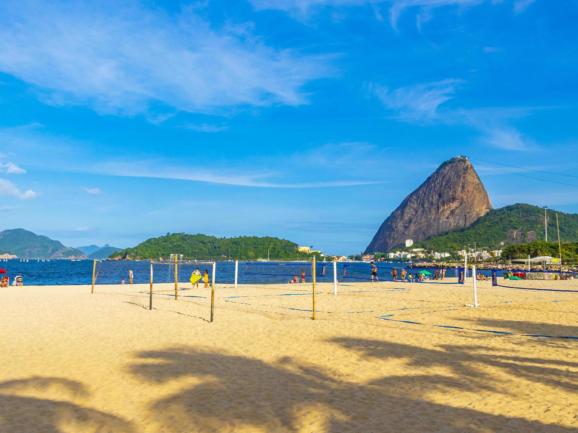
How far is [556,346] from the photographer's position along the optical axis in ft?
29.5

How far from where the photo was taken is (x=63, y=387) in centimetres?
623

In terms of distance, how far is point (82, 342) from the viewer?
9.34m

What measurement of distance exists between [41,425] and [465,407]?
4961mm

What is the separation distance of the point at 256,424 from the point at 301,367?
8.08ft

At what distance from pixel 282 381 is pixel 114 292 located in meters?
19.2

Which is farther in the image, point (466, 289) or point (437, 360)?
point (466, 289)

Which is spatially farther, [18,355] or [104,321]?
[104,321]

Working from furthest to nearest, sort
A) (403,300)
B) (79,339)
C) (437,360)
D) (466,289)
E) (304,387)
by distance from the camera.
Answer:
(466,289) > (403,300) > (79,339) > (437,360) > (304,387)

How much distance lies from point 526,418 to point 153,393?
4.66m

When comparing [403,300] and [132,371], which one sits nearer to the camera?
[132,371]

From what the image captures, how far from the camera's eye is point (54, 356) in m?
8.05

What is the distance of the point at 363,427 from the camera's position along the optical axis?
4824 millimetres

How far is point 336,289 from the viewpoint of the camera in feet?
75.9

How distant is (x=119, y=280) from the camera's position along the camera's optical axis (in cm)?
4793

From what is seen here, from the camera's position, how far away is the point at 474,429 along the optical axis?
4772mm

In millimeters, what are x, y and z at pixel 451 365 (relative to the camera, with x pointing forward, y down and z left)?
(7444, 2500, -2710)

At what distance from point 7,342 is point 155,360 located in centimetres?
385

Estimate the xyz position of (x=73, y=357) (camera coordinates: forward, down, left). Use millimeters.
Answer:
(7953, 2563, 3900)

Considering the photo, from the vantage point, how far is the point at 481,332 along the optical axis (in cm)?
1054

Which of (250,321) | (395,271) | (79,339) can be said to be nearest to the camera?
(79,339)

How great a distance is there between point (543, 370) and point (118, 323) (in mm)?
9989

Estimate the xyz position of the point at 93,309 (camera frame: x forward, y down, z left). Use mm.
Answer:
(15314, 3237, 6794)
